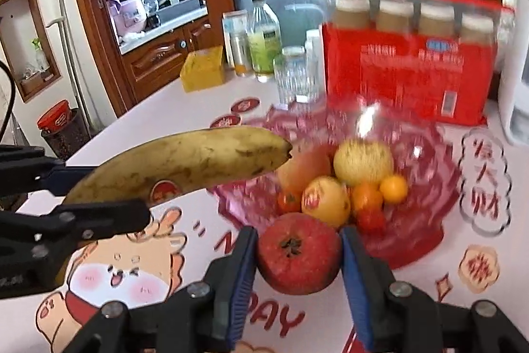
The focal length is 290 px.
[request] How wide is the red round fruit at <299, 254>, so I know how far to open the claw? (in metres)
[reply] 0.032 metres
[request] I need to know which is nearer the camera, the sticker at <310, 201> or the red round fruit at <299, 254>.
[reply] Should be the red round fruit.
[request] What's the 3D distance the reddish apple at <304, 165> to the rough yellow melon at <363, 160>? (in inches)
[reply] Approximately 2.7 inches.
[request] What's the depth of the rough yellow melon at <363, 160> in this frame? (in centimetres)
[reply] 32.5 centimetres or so.
